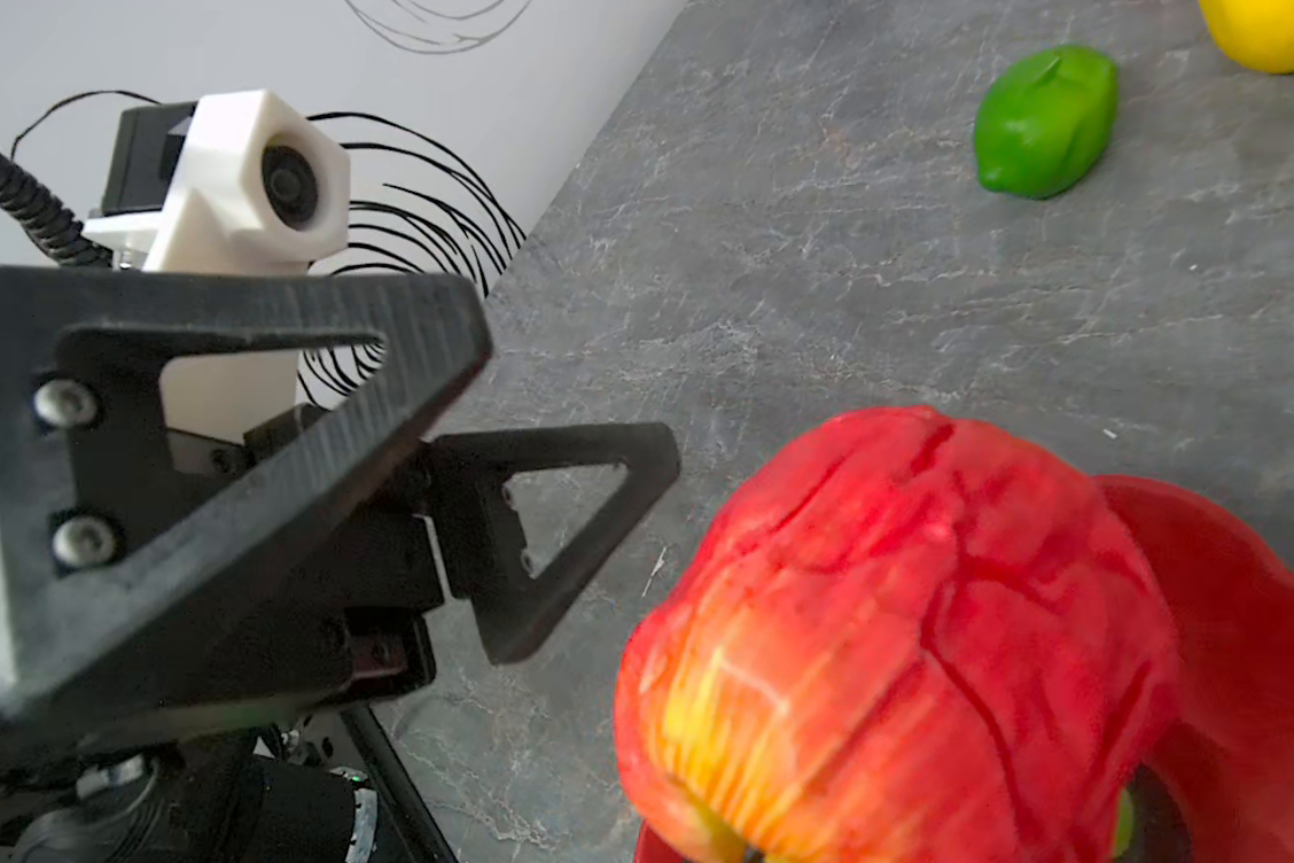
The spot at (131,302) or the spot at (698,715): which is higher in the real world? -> The spot at (131,302).
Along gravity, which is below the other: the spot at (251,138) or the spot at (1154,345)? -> The spot at (1154,345).
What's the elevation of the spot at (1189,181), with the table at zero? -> 0.00 m.
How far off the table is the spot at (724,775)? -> 0.20 m.
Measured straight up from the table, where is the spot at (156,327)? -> 0.24 m.
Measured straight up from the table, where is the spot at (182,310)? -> 0.24 m.
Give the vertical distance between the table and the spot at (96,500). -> 0.24 m.
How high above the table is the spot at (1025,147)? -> 0.03 m.
